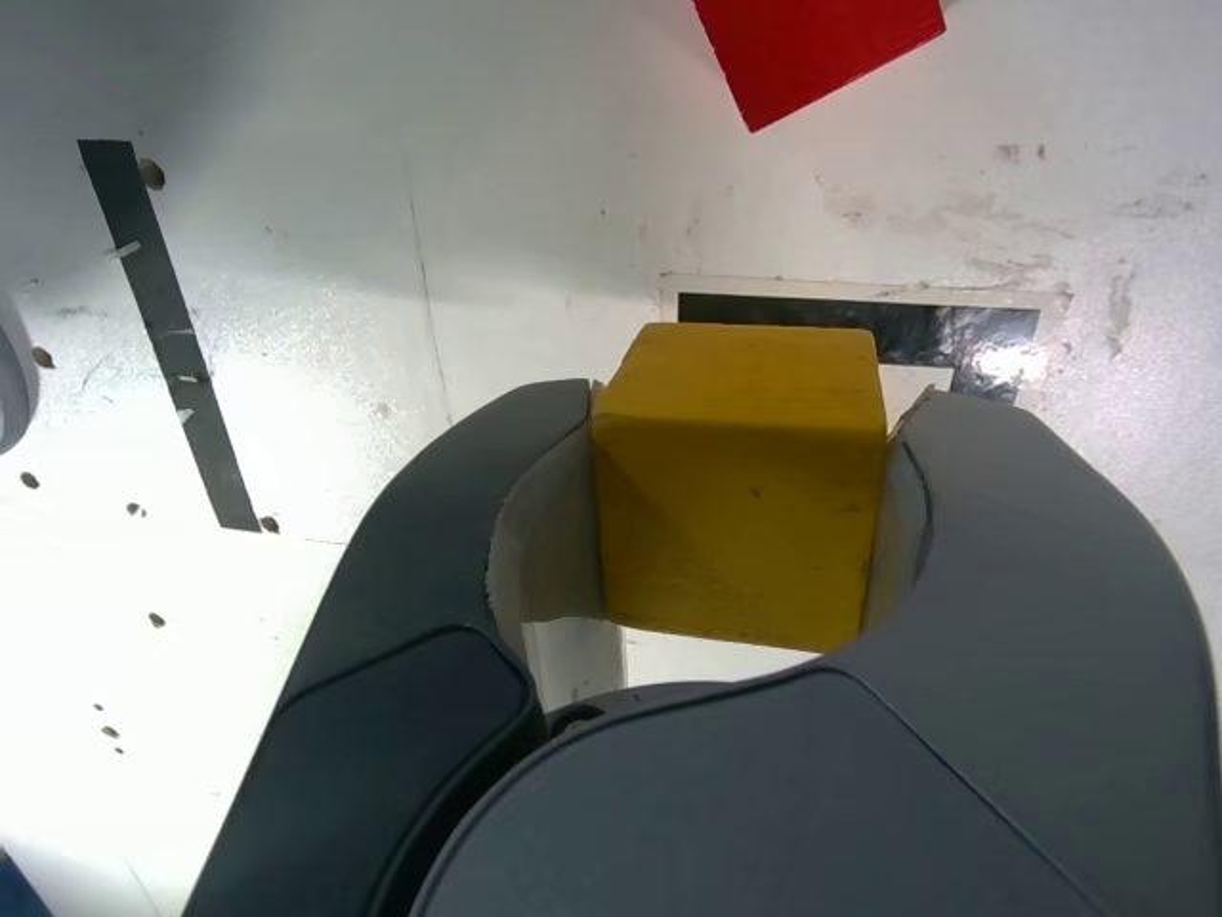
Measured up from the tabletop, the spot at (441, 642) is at 16.2 cm.
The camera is 21.1 cm above the tabletop.
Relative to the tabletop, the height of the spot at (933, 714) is 16.6 cm.
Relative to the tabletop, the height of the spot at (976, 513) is 14.0 cm.
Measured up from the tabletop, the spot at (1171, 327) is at 0.0 cm.
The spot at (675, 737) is 17.1 cm above the tabletop.
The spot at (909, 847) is 17.7 cm above the tabletop.
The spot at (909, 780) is 17.2 cm above the tabletop.
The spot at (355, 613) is 15.9 cm above the tabletop.
